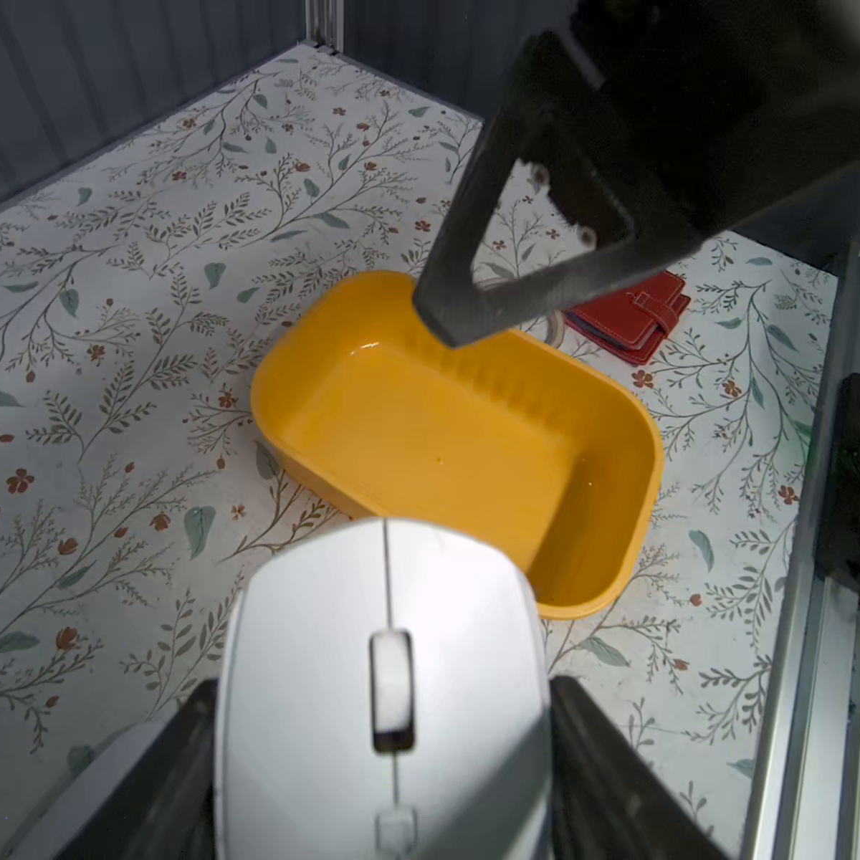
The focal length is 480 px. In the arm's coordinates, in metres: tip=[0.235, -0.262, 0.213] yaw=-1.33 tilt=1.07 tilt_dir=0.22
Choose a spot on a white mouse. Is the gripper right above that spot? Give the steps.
White mouse: pixel (384, 709)
Where the gripper would land: (382, 700)
Gap right in the image: about -0.001 m
Gap up in the image: about -0.004 m
Image right, in the arm's axes = (cos(yaw), sin(yaw)) = (cos(-1.33), sin(-1.33)) = (0.238, -0.971)
Image up, in the arm's axes = (-sin(yaw), cos(yaw)) = (0.971, 0.238)
Move = gap right * image right + gap up * image up = -0.001 * (0.238, -0.971) + (-0.004) * (0.971, 0.238) = (-0.004, 0.000) m
New position = tip + move = (0.235, -0.262) + (-0.004, 0.000) = (0.231, -0.262) m
Distance to move = sqrt((-0.004)^2 + 0.000^2) = 0.004 m
Lined up (within 0.02 m)? 0.004 < 0.02, so yes
